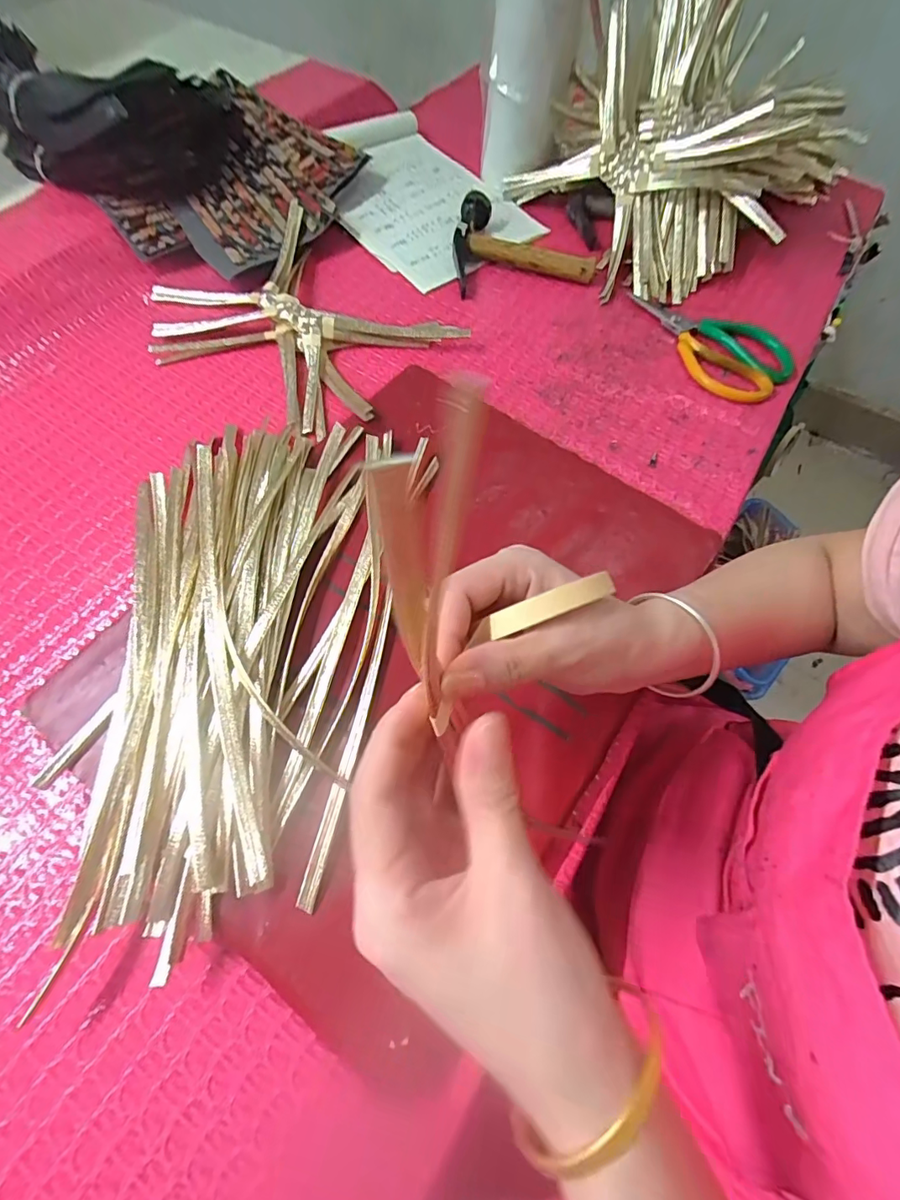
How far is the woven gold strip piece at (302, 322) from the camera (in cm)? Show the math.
Endpoints: (150, 296), (467, 336)
Actual size ≈ 30.7 cm
Size in pixels = √((467 − 150)² + (336 − 296)²) = 320 px
Focal length ≈ 480 px
Distance = focal length × actual size / size in pixels = 480 × 30.7 / 320 = 46.0 cm
